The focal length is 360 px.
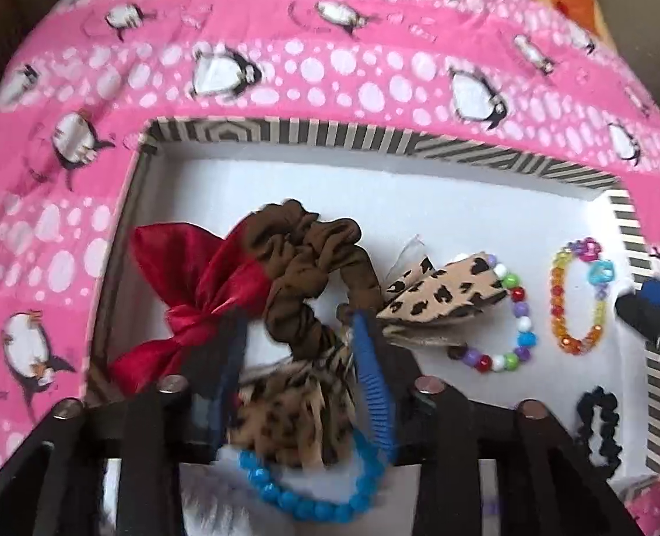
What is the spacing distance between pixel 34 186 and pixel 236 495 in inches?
8.40

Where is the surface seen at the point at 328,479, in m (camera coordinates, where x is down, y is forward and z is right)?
(0.099, 0.147, 0.001)

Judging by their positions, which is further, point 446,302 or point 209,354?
point 446,302

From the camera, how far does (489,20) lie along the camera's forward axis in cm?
25.4

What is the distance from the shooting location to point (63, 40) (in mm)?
197

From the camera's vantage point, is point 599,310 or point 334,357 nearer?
point 334,357

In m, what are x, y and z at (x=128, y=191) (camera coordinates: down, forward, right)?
(-0.034, 0.146, -0.093)

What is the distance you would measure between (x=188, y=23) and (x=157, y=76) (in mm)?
63

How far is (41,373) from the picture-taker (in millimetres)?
138

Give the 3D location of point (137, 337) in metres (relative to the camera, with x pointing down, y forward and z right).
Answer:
(0.035, 0.152, -0.090)

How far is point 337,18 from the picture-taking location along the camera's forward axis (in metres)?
0.238

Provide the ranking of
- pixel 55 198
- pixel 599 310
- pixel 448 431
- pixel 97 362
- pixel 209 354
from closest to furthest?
pixel 448 431, pixel 209 354, pixel 97 362, pixel 55 198, pixel 599 310

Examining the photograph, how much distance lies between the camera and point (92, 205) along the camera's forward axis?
0.575 feet

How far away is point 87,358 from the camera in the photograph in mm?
117

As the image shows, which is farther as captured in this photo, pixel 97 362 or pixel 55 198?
pixel 55 198

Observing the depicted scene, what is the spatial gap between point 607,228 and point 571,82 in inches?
6.23

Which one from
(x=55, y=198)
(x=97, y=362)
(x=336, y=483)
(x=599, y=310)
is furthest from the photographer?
(x=599, y=310)

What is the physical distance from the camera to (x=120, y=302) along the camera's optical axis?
0.142 metres

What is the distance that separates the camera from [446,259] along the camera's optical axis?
195 millimetres

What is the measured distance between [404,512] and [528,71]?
0.344 meters

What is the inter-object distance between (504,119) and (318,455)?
261 mm

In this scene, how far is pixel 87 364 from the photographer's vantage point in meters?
0.116

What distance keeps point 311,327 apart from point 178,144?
4.89 inches
